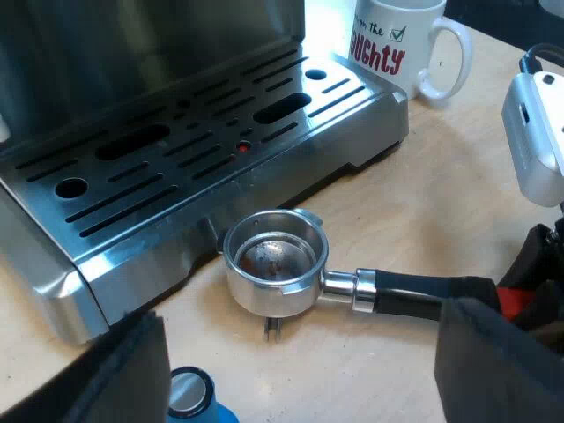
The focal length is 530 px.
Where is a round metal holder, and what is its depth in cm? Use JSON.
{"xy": [273, 264], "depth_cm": 31.3}
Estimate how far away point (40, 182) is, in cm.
33.5
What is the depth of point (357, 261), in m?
0.384
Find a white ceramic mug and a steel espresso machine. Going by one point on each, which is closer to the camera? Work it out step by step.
White ceramic mug: at (414, 44), depth ≈ 48.9 cm
Steel espresso machine: at (176, 159), depth ≈ 36.2 cm
Depths: 36.2 < 48.9
Closer to the camera: steel espresso machine
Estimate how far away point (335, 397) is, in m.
0.309
